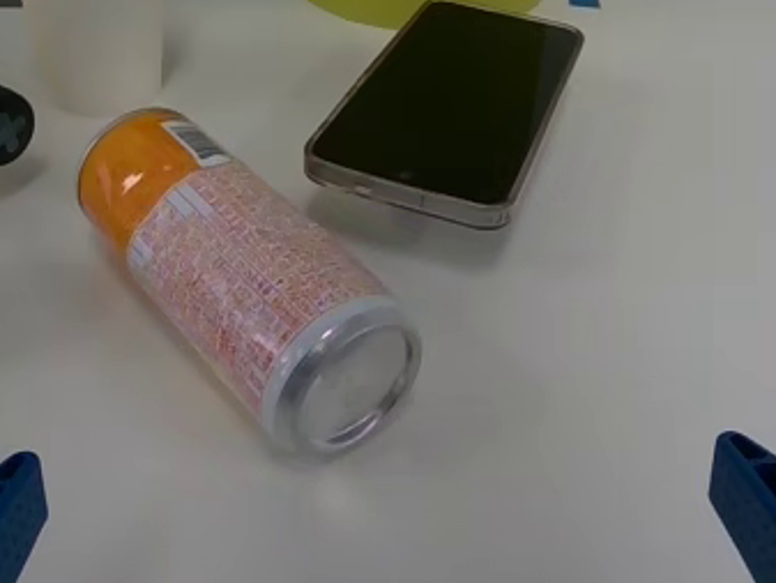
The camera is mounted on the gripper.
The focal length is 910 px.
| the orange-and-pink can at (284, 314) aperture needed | 5.1cm |
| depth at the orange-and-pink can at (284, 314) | 24.7cm |
